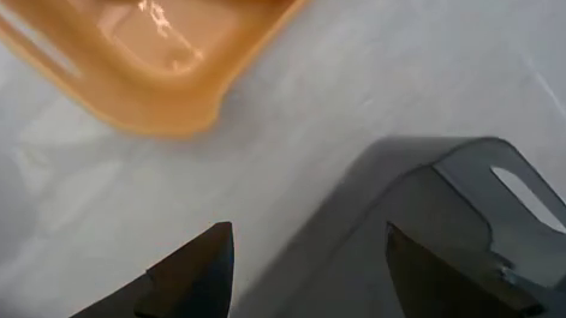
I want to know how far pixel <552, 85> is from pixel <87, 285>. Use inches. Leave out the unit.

13.1

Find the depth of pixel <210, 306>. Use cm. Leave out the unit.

8.1

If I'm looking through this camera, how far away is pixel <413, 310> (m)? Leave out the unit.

0.088

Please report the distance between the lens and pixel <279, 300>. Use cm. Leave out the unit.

25.9

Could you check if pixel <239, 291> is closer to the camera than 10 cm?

No

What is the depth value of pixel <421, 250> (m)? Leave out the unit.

0.085

